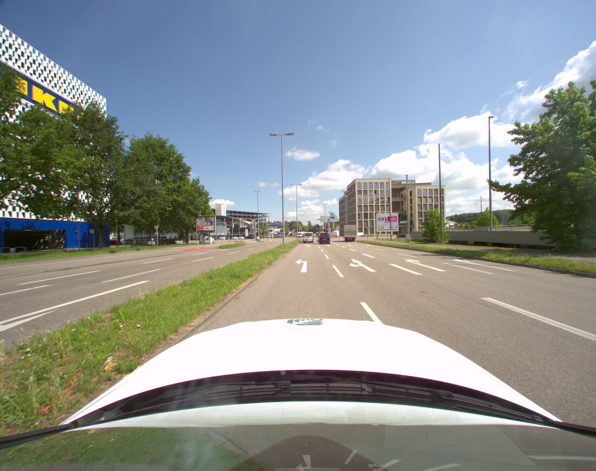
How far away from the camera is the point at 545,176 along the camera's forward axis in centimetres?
1434

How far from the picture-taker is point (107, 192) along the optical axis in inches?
1117

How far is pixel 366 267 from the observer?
33.4 feet

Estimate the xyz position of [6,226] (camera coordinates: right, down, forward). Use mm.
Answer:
(-37932, -960, 28557)

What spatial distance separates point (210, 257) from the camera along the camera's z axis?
1684 centimetres

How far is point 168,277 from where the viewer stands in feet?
28.0

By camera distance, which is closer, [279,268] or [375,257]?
[279,268]

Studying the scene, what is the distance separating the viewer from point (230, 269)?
306 inches

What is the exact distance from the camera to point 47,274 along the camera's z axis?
476 inches

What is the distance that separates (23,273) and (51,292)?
8.45m

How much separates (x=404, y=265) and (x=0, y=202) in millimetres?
31608

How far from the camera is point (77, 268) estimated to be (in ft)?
44.9

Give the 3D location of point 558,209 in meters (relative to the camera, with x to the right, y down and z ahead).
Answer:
(14.93, -1.43, 12.99)

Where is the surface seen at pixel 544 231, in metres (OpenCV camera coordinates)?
(15.31, -0.17, 14.07)

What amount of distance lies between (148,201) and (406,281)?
32.0 metres

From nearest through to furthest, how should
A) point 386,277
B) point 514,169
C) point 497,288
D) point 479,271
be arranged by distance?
point 497,288
point 386,277
point 479,271
point 514,169

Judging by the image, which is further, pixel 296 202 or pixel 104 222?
pixel 296 202

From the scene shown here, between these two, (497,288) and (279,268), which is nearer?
(497,288)

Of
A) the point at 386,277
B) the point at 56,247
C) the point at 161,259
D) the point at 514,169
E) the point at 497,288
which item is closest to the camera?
the point at 497,288

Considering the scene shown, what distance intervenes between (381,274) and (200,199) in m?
49.3

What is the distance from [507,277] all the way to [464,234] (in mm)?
25825

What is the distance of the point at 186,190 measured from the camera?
133ft

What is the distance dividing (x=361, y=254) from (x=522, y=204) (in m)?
11.1
